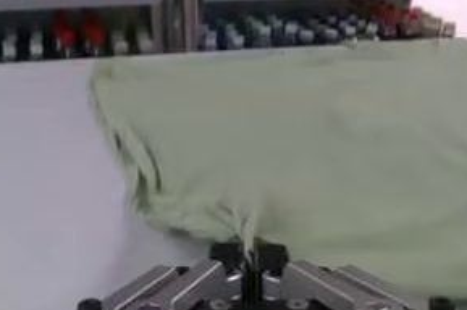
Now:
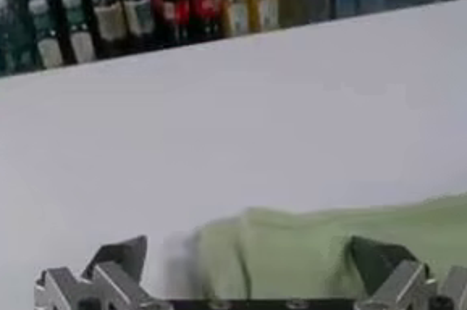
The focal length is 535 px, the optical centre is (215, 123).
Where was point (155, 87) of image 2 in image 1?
[33, 77]
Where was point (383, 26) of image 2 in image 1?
[182, 59]
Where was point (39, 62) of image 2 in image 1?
out of view
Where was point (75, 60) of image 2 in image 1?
out of view
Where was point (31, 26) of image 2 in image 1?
out of view
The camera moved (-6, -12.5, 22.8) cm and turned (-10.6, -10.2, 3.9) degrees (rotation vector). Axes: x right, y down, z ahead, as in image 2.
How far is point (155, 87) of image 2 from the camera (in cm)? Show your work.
Same point in image 1: (33, 77)
Lens distortion: small
Corrected for the turn = (33, 77) rotated by (10.6, 10.2, -3.9) degrees = (124, -12)
Disparity in y = -12 − 87 = -99 px
Pixels from centre = -12 − 123 = -135 px
Depth = (focal length × move down − pixels from centre × move ahead) ÷ disparity = (535 × (-12.5) − (-135) × 22.8) ÷ (-99) = (-6687.5 − (-3078)) ÷ (-99) = -3609.5 ÷ (-99) = 36.5 cm
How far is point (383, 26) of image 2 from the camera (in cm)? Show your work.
Same point in image 1: (182, 59)
Lens distortion: small
Corrected for the turn = (182, 59) rotated by (10.6, 10.2, -3.9) degrees = (270, -46)
Disparity in x = 270 − 383 = -113 px
Pixels from centre = 270 − 215 = 55 px
Depth = (focal length × move right − pixels from centre × move ahead) ÷ disparity = (535 × (-6) − 55 × 22.8) ÷ (-113) = (-3210 − 1254) ÷ (-113) = -4464 ÷ (-113) = 39.5 cm
